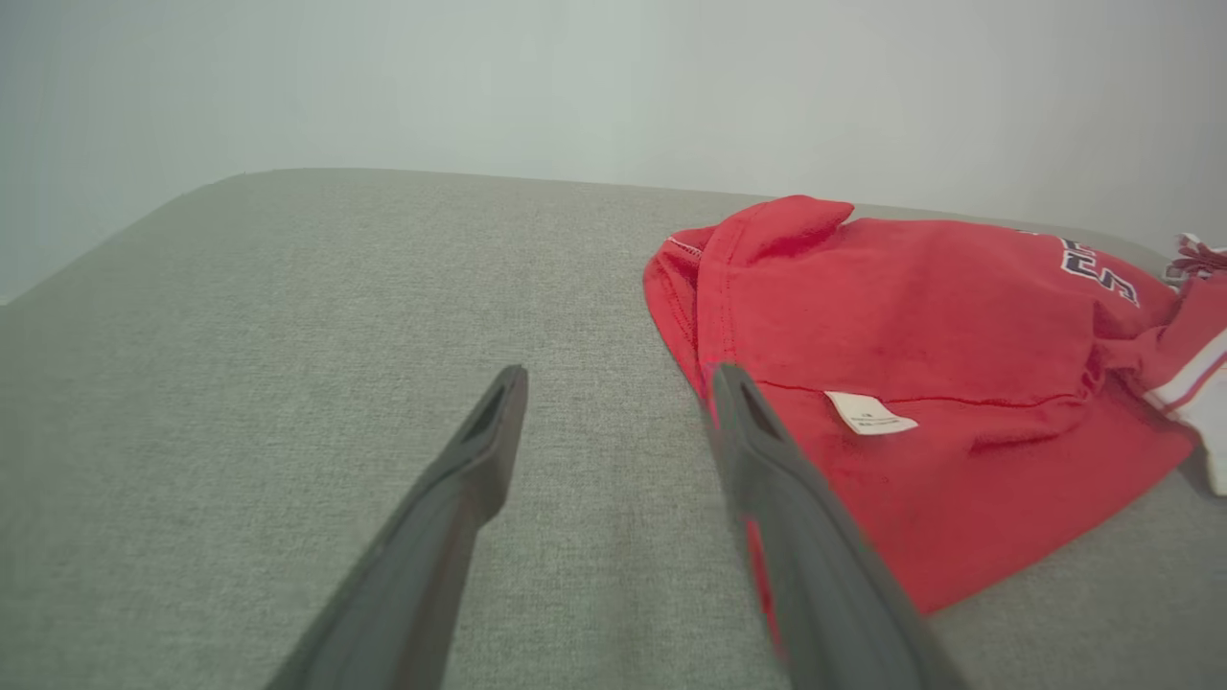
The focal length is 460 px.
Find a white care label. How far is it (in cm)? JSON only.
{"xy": [867, 415], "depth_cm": 19.8}
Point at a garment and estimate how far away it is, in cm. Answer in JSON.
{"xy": [1016, 338], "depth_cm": 23.7}
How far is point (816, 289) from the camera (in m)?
0.26
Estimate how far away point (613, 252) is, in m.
0.31
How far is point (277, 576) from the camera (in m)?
0.15
